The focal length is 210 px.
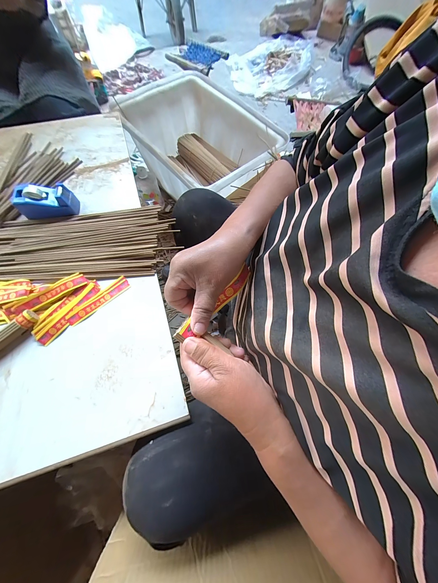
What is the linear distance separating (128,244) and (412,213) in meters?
0.42

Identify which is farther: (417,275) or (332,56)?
(332,56)

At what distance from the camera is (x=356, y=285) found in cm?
13.7

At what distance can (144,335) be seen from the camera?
0.36 meters

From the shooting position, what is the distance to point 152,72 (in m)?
1.38

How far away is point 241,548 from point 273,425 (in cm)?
31.6

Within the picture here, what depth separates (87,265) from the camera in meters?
0.40

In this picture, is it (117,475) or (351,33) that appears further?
(351,33)

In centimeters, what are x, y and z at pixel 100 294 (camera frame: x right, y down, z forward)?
(-22.3, 0.5, 39.1)

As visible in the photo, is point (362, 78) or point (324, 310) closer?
point (324, 310)

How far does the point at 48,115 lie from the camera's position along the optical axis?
1.899 ft

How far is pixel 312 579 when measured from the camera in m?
0.29

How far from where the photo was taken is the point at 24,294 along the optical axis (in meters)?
0.37

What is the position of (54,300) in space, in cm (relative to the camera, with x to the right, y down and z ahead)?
(-29.6, 1.6, 37.5)

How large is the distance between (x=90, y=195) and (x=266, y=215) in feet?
1.45

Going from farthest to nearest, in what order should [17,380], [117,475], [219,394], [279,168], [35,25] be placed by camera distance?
[35,25]
[117,475]
[17,380]
[279,168]
[219,394]

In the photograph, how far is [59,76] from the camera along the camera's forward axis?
64.6 cm

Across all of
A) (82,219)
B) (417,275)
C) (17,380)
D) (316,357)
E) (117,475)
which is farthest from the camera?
(117,475)

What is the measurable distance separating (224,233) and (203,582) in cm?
46.2

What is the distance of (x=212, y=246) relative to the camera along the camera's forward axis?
0.705 ft

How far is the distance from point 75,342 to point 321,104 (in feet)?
3.69

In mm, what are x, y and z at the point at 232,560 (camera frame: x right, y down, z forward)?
(20, 395, 304)

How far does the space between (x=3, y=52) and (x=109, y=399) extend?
1.09 metres
